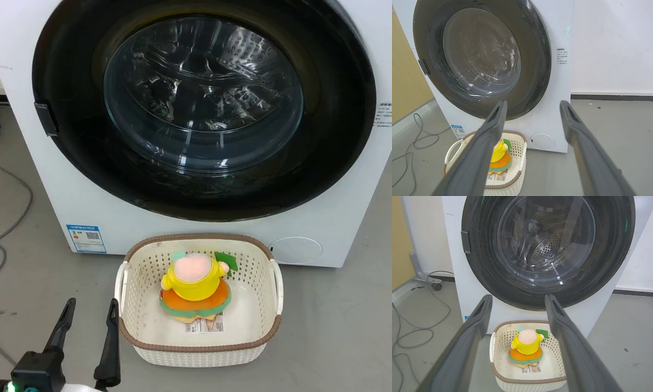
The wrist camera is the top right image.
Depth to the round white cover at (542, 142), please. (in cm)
Looks like 61 cm.
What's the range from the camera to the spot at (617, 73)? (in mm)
The depth is 834 mm.
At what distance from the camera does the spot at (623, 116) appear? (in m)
It's about 0.79 m away.
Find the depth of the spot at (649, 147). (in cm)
Around 58 cm.
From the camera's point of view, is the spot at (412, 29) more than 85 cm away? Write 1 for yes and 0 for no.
0
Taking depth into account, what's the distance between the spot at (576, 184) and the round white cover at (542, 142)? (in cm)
Just about 21 cm.
